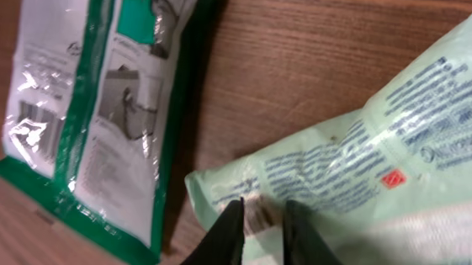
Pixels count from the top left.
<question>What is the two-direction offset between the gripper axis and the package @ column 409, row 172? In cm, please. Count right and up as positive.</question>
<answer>4.2, 2.3</answer>
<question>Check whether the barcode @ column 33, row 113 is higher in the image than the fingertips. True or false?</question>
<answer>true</answer>
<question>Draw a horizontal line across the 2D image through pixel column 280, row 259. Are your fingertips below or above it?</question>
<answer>above</answer>
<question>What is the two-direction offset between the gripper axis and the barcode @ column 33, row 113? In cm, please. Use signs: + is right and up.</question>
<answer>-14.4, 0.1</answer>
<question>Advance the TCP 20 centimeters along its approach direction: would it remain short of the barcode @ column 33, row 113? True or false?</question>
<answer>false</answer>
